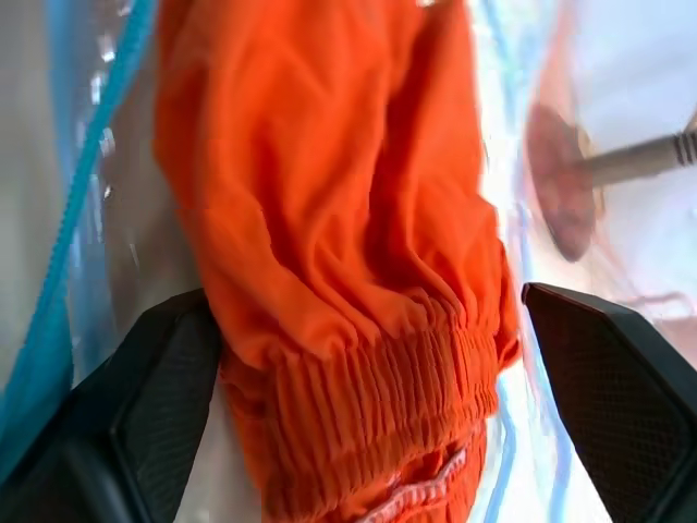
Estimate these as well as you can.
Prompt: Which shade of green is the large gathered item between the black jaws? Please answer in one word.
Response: Orange

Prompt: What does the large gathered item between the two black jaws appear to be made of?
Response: Woven fabric

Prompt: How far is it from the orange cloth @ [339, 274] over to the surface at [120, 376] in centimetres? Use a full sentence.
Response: The estimated distance from the surface at [120, 376] to the orange cloth @ [339, 274] is 4.2 cm.

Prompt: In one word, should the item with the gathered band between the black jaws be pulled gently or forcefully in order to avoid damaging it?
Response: Gently

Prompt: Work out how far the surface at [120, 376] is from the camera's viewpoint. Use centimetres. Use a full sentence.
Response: The distance between the lens and the surface at [120, 376] is 6.2 cm.

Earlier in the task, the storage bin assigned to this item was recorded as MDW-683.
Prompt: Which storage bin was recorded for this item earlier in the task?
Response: The storage bin recorded for this item was MDW-683.

